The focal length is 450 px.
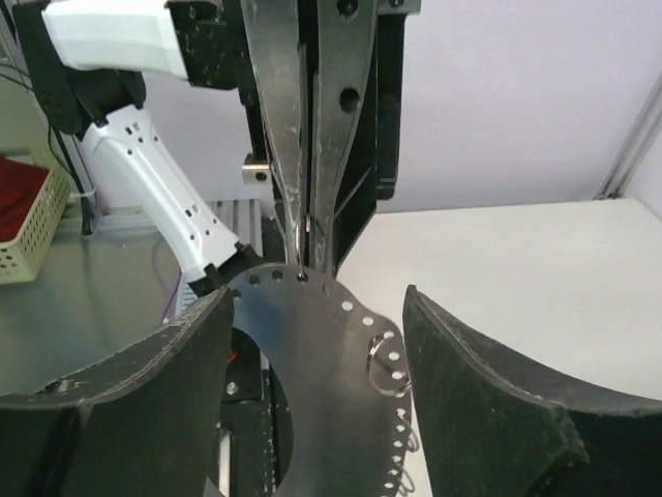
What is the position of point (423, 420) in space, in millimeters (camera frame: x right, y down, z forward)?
(24, 45, 117)

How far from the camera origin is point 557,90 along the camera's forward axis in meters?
0.782

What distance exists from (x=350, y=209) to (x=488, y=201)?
80.0 cm

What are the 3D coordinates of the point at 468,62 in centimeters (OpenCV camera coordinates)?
(22.2, -30.1, 72.3)

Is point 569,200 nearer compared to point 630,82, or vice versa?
point 630,82

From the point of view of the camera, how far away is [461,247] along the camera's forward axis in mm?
767

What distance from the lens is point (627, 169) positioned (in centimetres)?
89.8

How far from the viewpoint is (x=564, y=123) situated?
2.725 feet

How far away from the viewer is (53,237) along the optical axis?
0.744 m

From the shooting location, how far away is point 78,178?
2.379 ft

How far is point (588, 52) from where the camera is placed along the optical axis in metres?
0.741

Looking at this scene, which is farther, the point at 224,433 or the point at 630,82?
the point at 630,82

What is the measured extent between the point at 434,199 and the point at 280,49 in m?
0.778

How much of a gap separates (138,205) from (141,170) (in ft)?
1.217

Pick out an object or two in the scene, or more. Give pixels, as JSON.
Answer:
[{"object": "keyring", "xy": [372, 356]}]

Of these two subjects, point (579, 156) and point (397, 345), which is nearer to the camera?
point (397, 345)

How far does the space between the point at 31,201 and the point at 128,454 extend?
84.8 cm

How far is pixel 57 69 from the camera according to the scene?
0.407 meters
